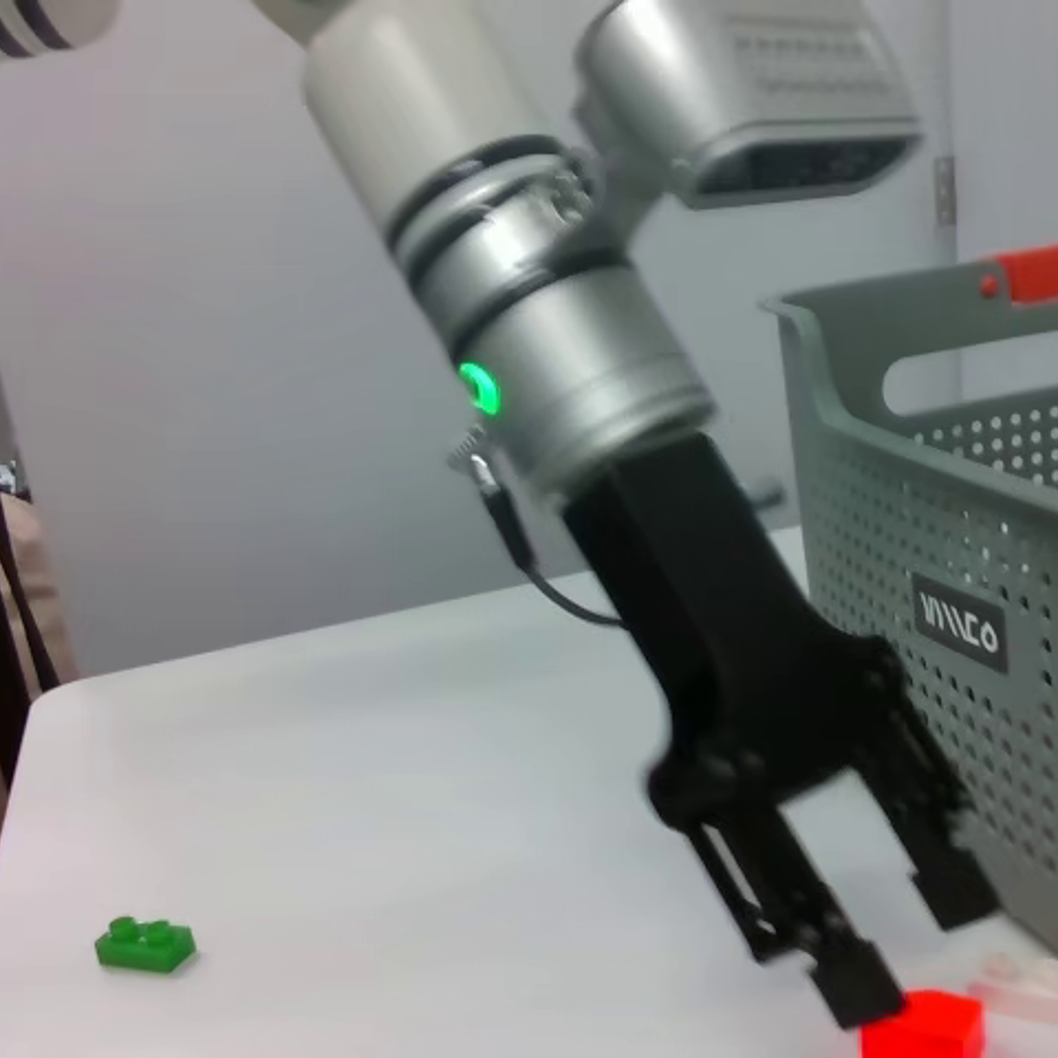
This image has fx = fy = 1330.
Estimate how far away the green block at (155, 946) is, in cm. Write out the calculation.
Actual size ≈ 3.6 cm
Edges: (95, 942), (194, 949)
Apparent size = √((194 − 95)² + (949 − 942)²) = 99 px
Distance from the camera = focal length × actual size / apparent size = 1330 × 3.6 / 99 = 48.4 cm
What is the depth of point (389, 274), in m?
0.903
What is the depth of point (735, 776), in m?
0.339
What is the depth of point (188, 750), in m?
0.669
